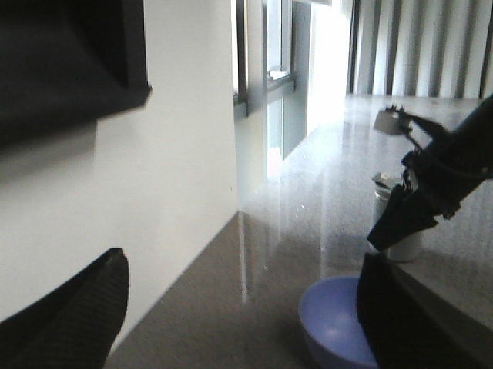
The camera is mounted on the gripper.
(1) to get to the bowl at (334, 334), which way does the gripper go and how far on each axis
A rough figure will do. Don't use digits.
Solution: right: one hundred eighteen millimetres; down: three hundred three millimetres; forward: two hundred ninety millimetres
